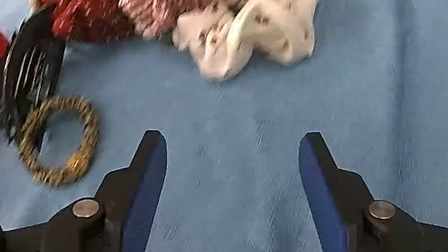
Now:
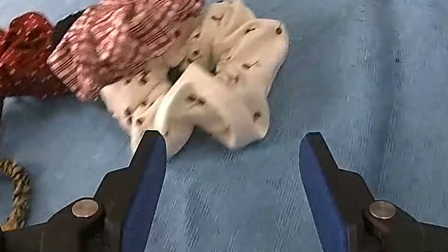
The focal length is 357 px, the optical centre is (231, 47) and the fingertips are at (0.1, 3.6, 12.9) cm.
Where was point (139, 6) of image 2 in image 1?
out of view
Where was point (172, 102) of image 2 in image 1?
[243, 22]
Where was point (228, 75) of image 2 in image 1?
[283, 3]
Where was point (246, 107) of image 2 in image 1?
[300, 27]
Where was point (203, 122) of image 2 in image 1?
[265, 41]
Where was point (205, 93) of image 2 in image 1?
[269, 12]
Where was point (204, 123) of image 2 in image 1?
[266, 41]
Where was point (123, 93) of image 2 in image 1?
[198, 20]
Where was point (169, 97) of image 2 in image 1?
[239, 20]
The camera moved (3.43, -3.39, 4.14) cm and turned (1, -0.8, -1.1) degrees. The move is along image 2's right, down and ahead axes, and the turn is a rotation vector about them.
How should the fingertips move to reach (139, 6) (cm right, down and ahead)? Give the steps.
Same point in image 1: out of view, so can't triangulate
Estimated depth ≈ 15.5 cm
Right of the camera = (x - centre x) × depth / focal length = (139 - 231) × 15.5 / 357 = -4.0 cm
Down from the camera = (y - centre y) × depth / focal length = (6 - 47) × 15.5 / 357 = -1.8 cm
Offset = (right, down, depth) - fingertips = (-4.0, -1.8, 15.5) - (0.1, 3.6, 12.9) = (-4.1, -5.4, 2.6) cm
Between the fingers? no
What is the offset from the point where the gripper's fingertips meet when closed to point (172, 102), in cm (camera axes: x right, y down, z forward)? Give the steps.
Same point in image 1: (243, 22)
Lens distortion: small
Without the rotation = (243, 22) rotated by (-1, 0.8, 1.1) degrees = (248, 29)
Shift in x = 248 - 172 = 76 px
Pixels from centre = 248 - 231 = 17 px
Depth = (focal length × move right - pixels from centre × move ahead) / shift = (357 × 3.43 - 17 × 4.14) / 76 = (1224.51 - 70.38) / 76 = 1154.13 / 76 = 15.2 cm
Right of the camera = (x - centre x) × depth / focal length = (172 - 231) × 15.2 / 357 = -2.5 cm
Down from the camera = (y - centre y) × depth / focal length = (102 - 47) × 15.2 / 357 = 2.3 cm
Offset = (right, down, depth) - fingertips = (-2.5, 2.3, 15.2) - (0.1, 3.6, 12.9) = (-2.6, -1.3, 2.3) cm
Between the fingers? no
